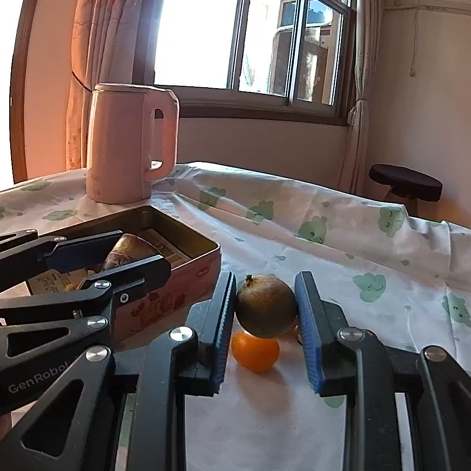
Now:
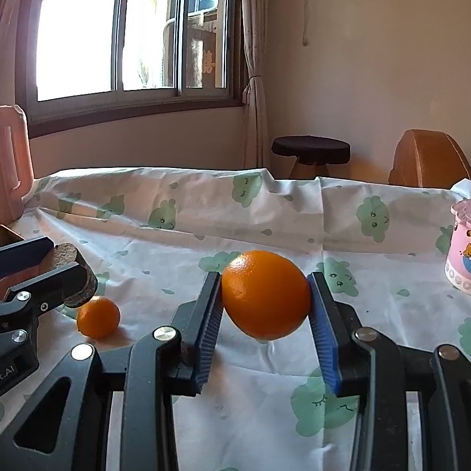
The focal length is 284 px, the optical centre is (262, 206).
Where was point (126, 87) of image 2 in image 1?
[240, 88]
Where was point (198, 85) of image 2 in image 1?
[308, 98]
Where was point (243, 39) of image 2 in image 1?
[354, 60]
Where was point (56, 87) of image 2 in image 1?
[174, 75]
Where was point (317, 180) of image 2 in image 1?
[445, 224]
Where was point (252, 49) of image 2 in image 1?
[362, 72]
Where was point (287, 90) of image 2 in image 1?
[390, 118]
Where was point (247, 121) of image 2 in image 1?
[348, 142]
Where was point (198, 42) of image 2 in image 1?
[313, 56]
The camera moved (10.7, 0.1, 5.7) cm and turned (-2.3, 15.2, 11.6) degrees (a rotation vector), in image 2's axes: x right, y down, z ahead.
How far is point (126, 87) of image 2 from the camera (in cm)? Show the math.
In image 1: (240, 88)
Lens distortion: too large to triangulate
Depth by eye ≈ 139.1 cm
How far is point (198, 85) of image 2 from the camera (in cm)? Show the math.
In image 1: (308, 98)
Lens distortion: too large to triangulate
Depth by eye ≈ 190.8 cm
